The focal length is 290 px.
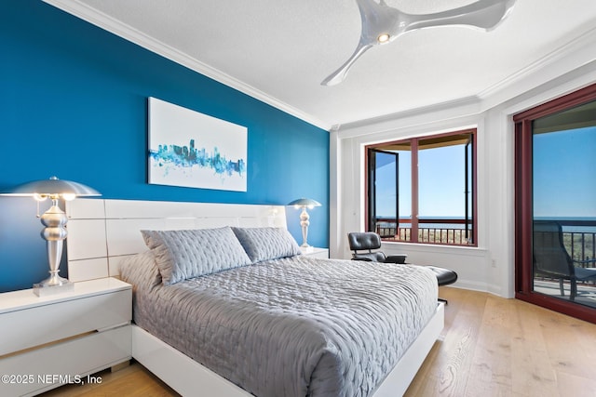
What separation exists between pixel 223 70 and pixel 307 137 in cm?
183

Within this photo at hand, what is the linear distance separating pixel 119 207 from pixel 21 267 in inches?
27.6

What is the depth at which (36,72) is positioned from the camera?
201cm

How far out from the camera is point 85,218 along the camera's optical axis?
219 centimetres

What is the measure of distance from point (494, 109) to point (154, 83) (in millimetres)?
4138

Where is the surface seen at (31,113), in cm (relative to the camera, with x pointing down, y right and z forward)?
(-58, -184, 198)

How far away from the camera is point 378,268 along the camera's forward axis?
2.51 meters

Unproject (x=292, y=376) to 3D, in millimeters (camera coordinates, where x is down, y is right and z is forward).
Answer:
(677, -20, 1096)

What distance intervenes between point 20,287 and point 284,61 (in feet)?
9.21

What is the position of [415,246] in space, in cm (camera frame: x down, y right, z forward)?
(78, 189, 462)

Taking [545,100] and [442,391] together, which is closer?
[442,391]

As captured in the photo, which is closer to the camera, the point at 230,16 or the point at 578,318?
the point at 230,16

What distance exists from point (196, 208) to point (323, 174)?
264 centimetres

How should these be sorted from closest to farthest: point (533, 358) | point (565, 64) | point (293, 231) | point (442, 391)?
1. point (442, 391)
2. point (533, 358)
3. point (565, 64)
4. point (293, 231)

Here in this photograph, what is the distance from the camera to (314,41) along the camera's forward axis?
255 centimetres

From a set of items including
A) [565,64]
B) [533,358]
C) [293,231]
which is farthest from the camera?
[293,231]

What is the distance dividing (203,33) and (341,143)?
3325mm

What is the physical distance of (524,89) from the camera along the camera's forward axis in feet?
10.5

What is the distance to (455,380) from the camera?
1.86 metres

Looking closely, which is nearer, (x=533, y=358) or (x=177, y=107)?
(x=533, y=358)

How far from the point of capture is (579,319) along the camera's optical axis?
2.88 metres

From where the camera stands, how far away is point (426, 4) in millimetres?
2107

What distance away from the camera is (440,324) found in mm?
2381
